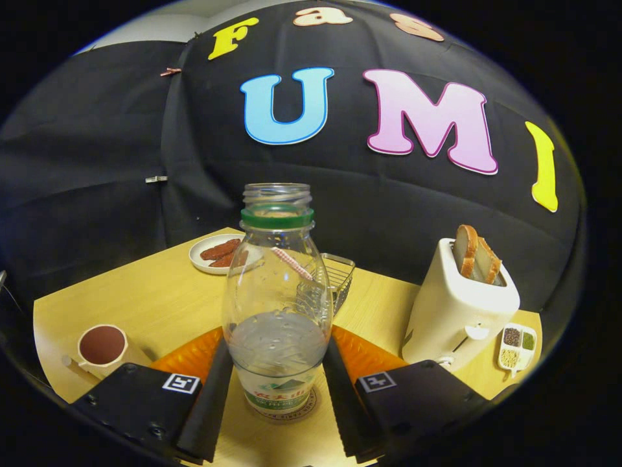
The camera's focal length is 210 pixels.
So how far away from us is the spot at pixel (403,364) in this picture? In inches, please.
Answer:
3.2 in
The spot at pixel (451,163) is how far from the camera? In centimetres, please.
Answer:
36.8 cm
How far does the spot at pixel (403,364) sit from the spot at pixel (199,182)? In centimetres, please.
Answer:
91.0 cm
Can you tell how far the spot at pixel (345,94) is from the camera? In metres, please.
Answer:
0.413 m
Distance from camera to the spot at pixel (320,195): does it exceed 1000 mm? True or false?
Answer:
false
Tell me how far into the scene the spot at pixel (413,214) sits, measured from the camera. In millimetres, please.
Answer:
445 mm
